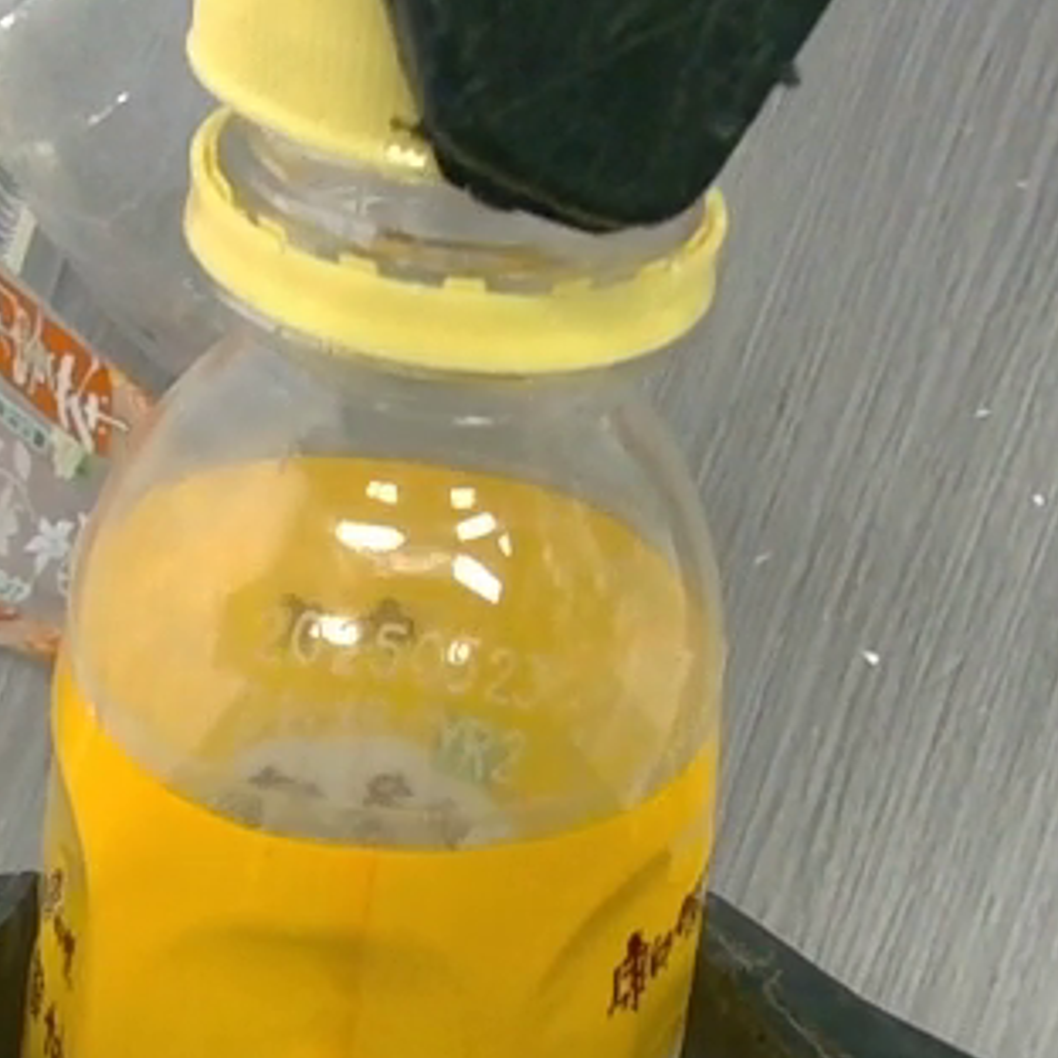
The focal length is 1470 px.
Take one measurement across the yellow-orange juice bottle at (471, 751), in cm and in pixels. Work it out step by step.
Physical size ≈ 4.5 cm
Edges: (56, 715), (712, 772)
Size in pixels = √((712 − 56)² + (772 − 715)²) = 658 px
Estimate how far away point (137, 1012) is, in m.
0.100
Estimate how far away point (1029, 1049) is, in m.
0.295
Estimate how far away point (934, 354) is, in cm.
33.1
